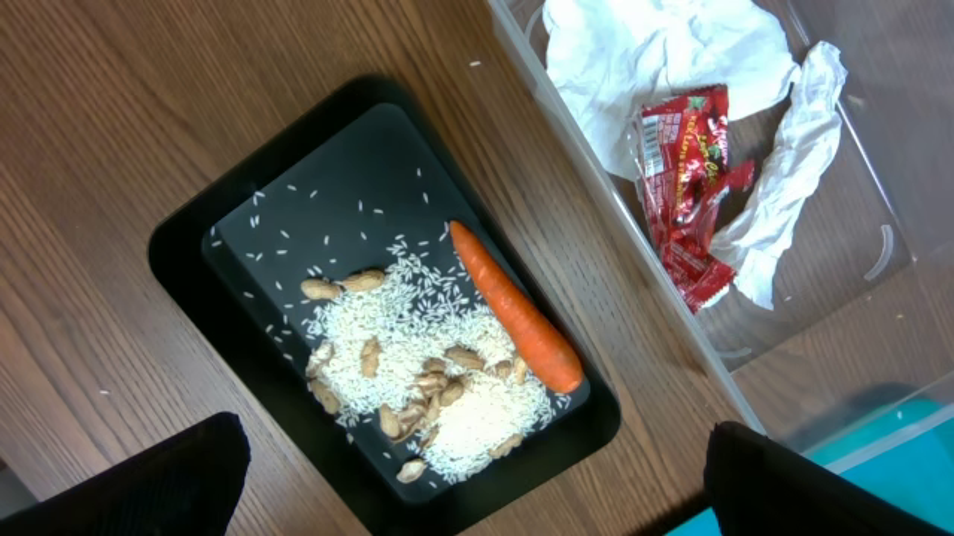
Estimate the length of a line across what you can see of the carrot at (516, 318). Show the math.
Real size ~ 12.1 cm
Opposite edges: (454, 248), (578, 388)
Size in pixels = sqrt((578 - 454)**2 + (388 - 248)**2) = 187 px
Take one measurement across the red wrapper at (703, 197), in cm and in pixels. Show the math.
Real size ~ 7.0 cm
Opposite edges: (646, 214), (752, 183)
Size in pixels = sqrt((752 - 646)**2 + (214 - 183)**2) = 110 px
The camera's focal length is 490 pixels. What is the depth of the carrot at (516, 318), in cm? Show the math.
Depth = focal length * real size / size in pixels = 490 * 12.1 / 187 = 31.7 cm
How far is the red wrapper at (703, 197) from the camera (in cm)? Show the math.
Depth = focal length * real size / size in pixels = 490 * 7.0 / 110 = 31.2 cm
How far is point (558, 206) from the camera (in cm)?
32.2
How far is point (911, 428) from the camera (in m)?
0.346
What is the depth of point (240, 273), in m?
0.328
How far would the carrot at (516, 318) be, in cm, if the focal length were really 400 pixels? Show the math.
Depth = focal length * real size / size in pixels = 400 * 12.1 / 187 = 25.9 cm
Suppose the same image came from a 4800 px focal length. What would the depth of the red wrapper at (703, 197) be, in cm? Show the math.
Depth = focal length * real size / size in pixels = 4800 * 7.0 / 110 = 305.5 cm
